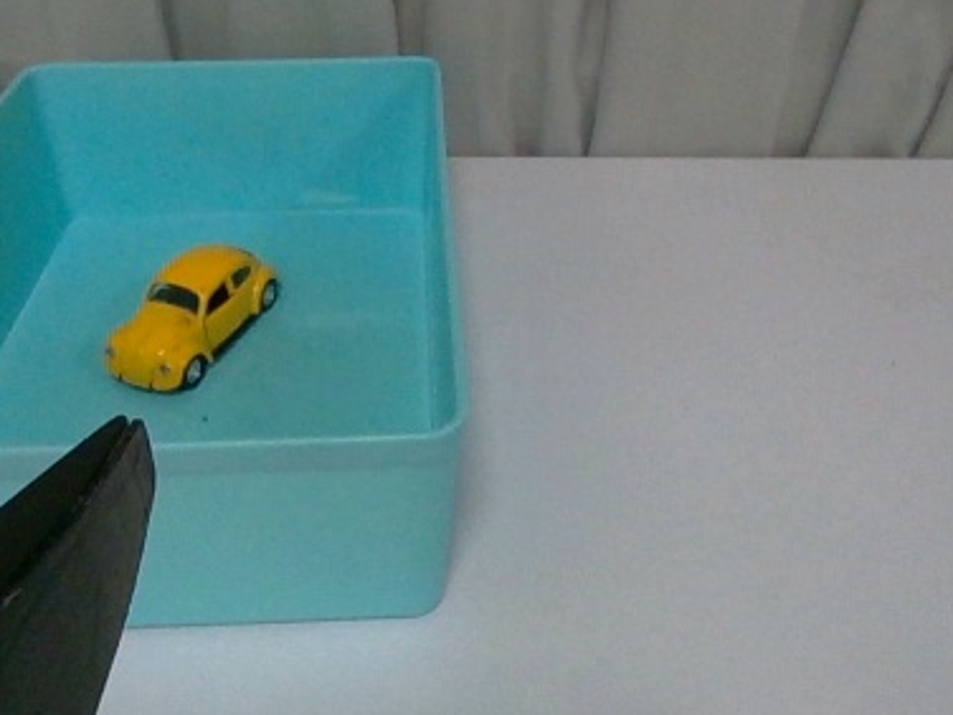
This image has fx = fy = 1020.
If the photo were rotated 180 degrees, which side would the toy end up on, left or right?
right
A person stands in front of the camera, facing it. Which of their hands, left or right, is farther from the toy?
left
